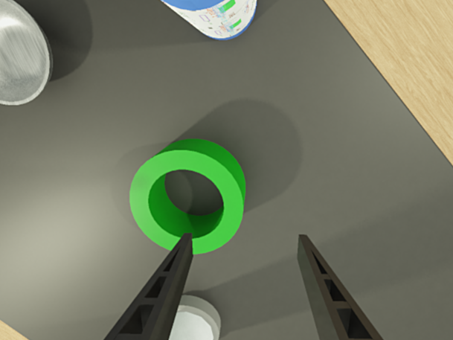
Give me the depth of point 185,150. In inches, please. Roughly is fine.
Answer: Close to 10 inches.
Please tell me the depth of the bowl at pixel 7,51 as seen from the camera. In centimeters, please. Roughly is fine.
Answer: 28 centimeters.
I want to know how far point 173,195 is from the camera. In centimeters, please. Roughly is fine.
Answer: Approximately 32 centimeters.
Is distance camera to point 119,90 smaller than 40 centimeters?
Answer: yes
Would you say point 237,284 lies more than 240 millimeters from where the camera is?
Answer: yes
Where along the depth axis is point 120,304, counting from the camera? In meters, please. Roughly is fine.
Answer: Point 120,304 sits about 0.38 meters away.
